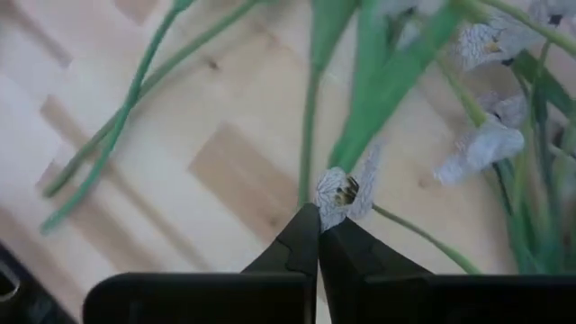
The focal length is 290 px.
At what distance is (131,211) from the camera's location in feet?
0.601

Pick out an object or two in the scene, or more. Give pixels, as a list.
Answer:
- small white blossom [343,191]

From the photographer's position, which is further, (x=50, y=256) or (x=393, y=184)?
(x=50, y=256)

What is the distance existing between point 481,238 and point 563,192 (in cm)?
3.9

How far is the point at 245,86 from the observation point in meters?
0.159

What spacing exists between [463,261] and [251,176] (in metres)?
0.118

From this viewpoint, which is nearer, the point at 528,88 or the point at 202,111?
the point at 528,88

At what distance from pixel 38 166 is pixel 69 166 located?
0.026 meters

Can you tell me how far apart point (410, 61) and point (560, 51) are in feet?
0.205

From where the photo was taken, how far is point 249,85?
0.158 meters

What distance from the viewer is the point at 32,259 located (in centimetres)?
20.4

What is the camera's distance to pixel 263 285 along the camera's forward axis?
35mm

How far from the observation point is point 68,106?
7.23 inches

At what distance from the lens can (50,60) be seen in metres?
0.182

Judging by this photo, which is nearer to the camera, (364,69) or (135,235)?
(364,69)

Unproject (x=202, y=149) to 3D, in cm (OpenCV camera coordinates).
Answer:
(-5.0, -0.8, 16.9)

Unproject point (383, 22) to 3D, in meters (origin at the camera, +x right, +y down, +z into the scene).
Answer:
(0.045, -0.066, 0.137)

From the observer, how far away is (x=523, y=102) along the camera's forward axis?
131mm
